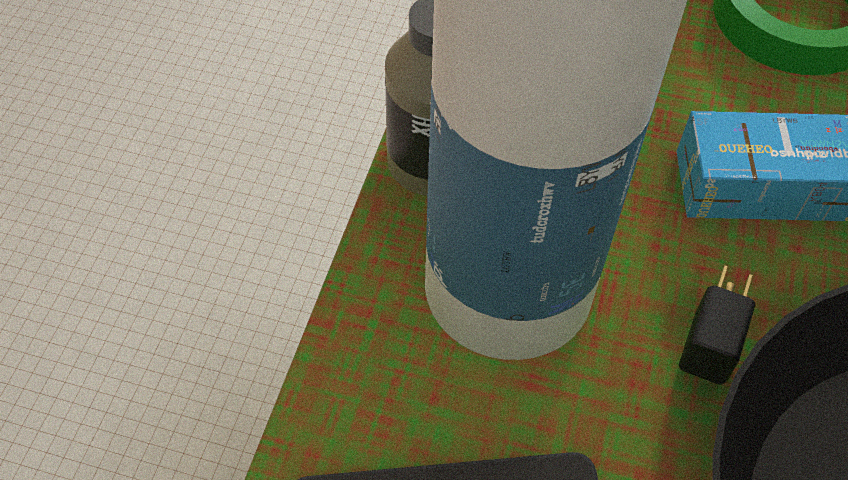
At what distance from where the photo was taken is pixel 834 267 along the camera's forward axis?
526 mm

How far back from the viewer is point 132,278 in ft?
5.005

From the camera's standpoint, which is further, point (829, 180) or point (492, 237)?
point (829, 180)

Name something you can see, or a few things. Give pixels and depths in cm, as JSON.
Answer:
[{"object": "charger", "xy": [718, 332], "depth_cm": 46.7}]

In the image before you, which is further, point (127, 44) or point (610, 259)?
point (127, 44)

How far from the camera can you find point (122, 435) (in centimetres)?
138.3

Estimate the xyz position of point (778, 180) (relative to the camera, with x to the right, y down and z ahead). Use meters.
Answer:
(0.184, -0.031, 0.512)

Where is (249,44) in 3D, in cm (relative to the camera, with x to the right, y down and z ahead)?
(-32.0, -35.8, 180.7)

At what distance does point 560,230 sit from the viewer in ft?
1.306

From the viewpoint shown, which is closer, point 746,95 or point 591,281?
point 591,281

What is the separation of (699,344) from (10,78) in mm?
1586

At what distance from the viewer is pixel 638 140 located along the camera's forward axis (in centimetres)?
37.7

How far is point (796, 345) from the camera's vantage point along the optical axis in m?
0.464

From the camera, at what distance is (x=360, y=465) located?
46.0 cm

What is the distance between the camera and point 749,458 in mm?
453

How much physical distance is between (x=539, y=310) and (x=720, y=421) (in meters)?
0.092

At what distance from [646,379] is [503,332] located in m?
0.078

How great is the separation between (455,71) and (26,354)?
1.274 metres
